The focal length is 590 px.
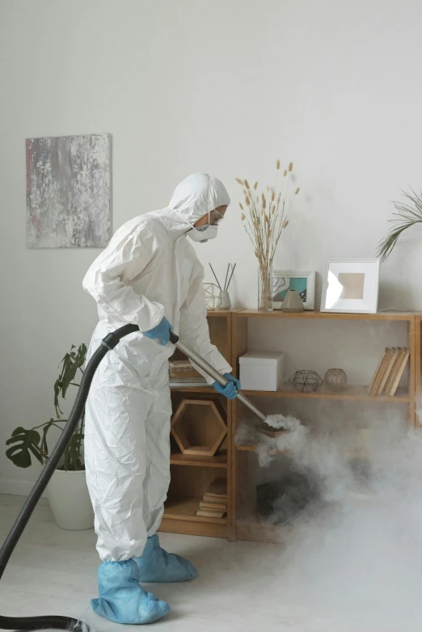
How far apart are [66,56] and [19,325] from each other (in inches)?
56.0

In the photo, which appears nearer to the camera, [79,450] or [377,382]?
[377,382]

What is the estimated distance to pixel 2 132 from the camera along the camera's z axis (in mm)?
3166

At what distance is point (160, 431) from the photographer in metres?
2.30

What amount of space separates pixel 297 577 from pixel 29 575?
1.03m

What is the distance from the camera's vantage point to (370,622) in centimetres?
191

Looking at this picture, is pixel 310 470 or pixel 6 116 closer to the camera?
pixel 310 470

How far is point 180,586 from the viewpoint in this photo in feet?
7.26

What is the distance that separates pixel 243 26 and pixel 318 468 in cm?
205

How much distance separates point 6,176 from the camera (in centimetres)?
317

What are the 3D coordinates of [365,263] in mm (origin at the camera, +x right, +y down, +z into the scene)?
(664, -227, 2523)

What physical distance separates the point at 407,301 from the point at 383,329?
0.52 feet

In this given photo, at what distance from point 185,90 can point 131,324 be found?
1437 millimetres

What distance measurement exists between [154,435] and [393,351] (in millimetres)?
1041

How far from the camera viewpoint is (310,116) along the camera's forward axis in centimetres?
268

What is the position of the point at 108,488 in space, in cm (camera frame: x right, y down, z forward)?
(-36, 60, 205)

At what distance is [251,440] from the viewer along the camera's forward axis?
2.60 m

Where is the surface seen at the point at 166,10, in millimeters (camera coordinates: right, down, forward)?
(-218, -1488, 2859)

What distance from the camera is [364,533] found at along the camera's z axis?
2.39 m

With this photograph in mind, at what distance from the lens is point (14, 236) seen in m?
3.18
